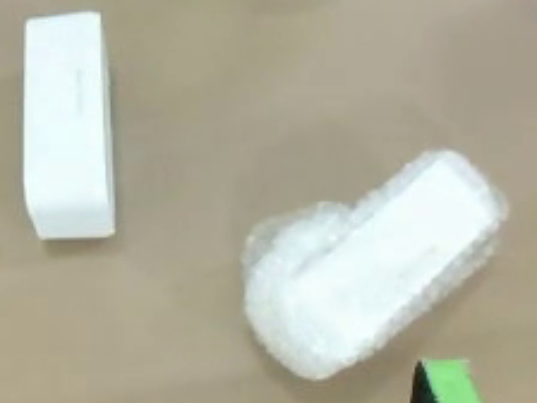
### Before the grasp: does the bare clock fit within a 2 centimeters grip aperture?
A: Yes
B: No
B: No

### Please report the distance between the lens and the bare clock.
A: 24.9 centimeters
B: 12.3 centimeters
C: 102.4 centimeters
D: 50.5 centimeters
D: 50.5 centimeters

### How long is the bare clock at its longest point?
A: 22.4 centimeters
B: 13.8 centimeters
B: 13.8 centimeters

